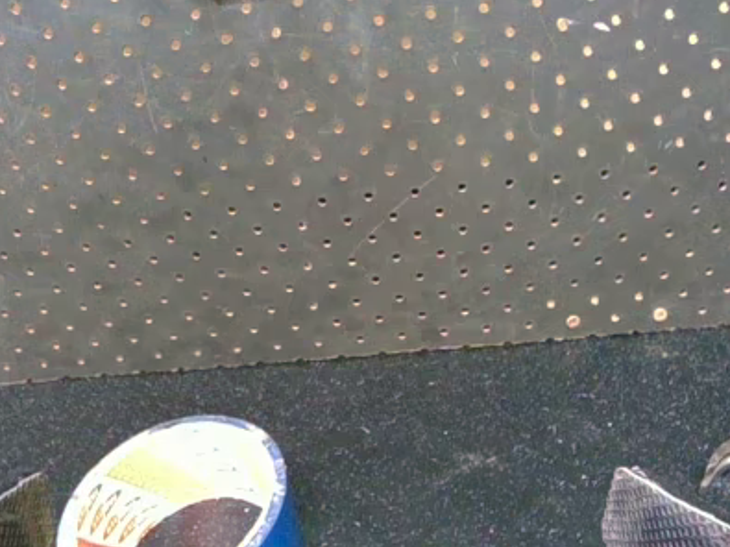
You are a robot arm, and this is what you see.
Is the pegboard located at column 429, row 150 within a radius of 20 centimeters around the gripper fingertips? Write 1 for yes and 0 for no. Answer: 0
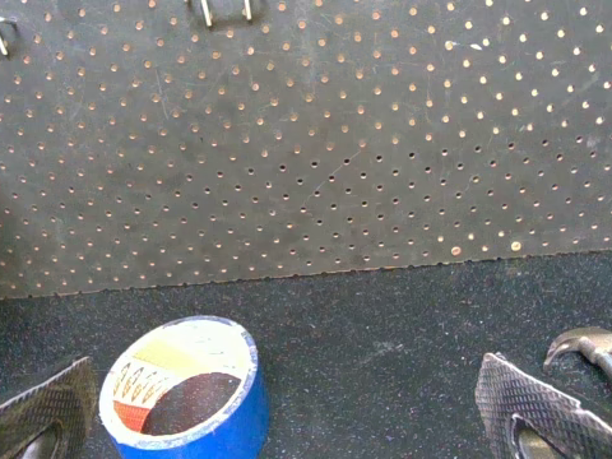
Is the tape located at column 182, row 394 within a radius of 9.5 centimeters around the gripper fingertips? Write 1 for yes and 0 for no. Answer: 0
